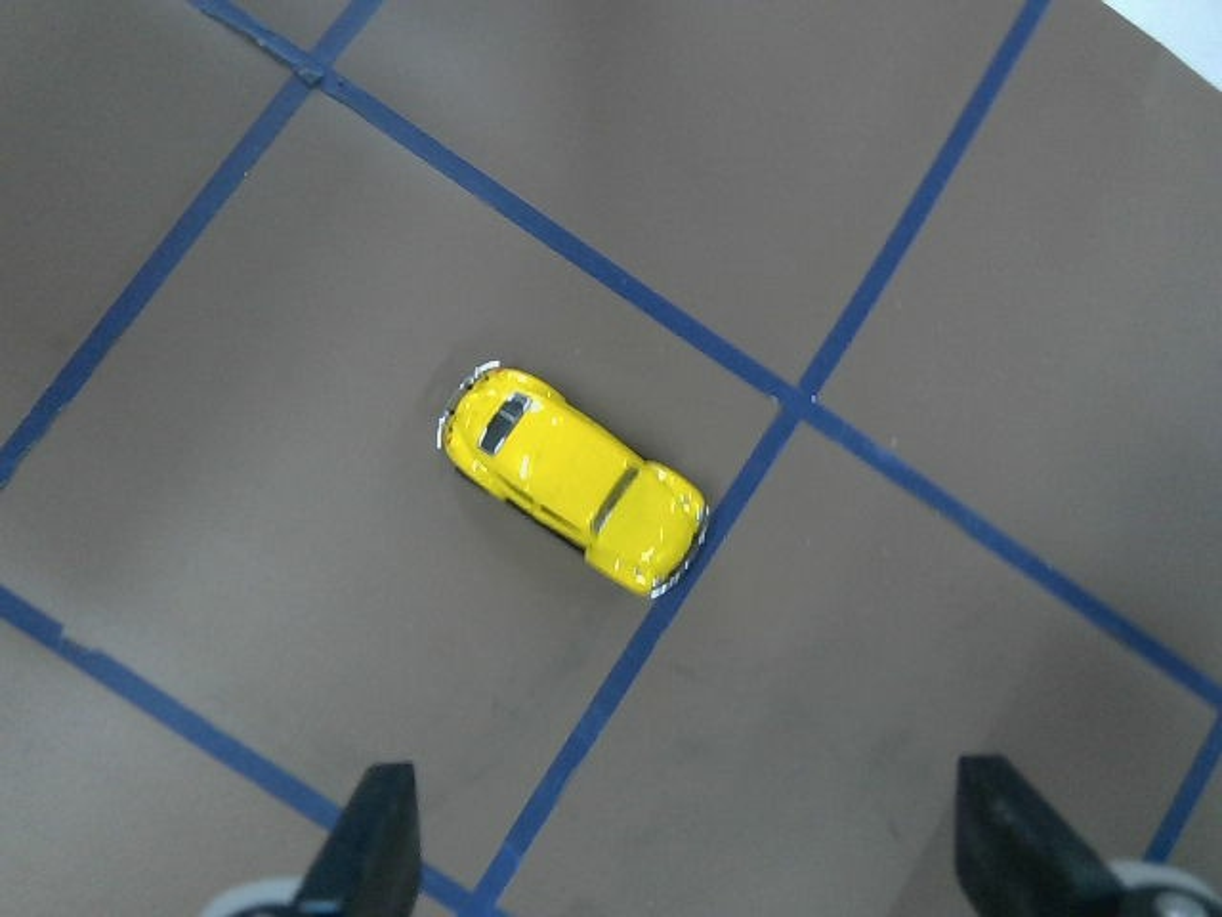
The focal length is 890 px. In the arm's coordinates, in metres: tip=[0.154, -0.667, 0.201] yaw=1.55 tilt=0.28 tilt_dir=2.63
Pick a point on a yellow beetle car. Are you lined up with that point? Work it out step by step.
Yellow beetle car: at (510, 430)
Where the gripper would land: (581, 671)
Error right in the picture ≈ -0.029 m
Error up in the picture ≈ 0.091 m
Picture right, in the arm's axes = (cos(yaw), sin(yaw)) = (cos(1.55), sin(1.55)) = (0.021, 1.000)
Picture up, in the arm's axes = (-sin(yaw), cos(yaw)) = (-1.000, 0.021)
Move = error right · picture right + error up · picture up = -0.029 · (0.021, 1.000) + 0.091 · (-1.000, 0.021) = (-0.092, -0.027) m
Target = tip + move = (0.154, -0.667) + (-0.092, -0.027) = (0.062, -0.694) m
Length of the move = √((-0.092)² + (-0.027)²) = 0.096 m
Lined up (within 0.02 m)? 0.096 ≥ 0.02, so no
